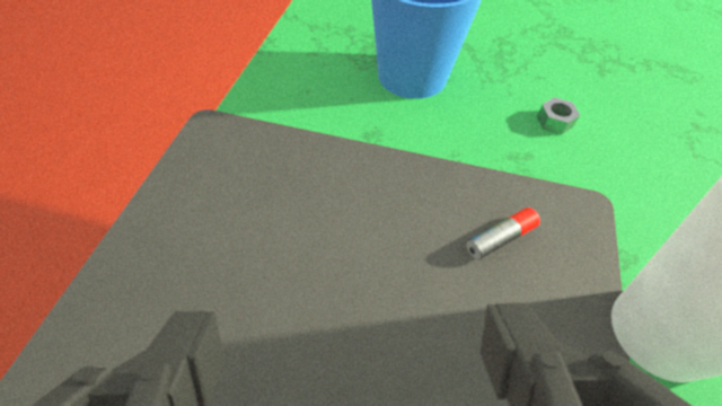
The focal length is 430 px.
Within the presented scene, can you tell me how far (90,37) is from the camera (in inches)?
57.33

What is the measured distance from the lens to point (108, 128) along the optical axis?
1.215 meters

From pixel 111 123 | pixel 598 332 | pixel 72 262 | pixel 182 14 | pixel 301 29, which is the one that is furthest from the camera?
pixel 182 14

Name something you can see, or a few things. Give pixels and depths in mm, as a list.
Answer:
- nut [560, 109]: 352 mm
- battery [502, 232]: 272 mm
- cup [419, 43]: 313 mm

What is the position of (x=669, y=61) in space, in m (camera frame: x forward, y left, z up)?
(0.406, -0.288, 0.132)

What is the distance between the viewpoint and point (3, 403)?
0.720 ft

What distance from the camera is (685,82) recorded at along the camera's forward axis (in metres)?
0.388

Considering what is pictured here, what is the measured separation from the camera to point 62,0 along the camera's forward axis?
158.2cm

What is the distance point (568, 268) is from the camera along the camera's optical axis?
274 mm

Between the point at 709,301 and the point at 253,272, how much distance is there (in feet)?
0.744

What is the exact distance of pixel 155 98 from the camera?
1.291 m

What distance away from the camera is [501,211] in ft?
0.979

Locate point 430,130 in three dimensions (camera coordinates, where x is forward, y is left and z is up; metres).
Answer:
(0.343, -0.055, 0.058)

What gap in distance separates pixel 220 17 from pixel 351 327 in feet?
5.162

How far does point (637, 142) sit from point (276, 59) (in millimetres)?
309

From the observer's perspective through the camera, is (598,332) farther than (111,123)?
No

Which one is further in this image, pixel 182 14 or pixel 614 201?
pixel 182 14

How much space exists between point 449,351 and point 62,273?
3.292 feet
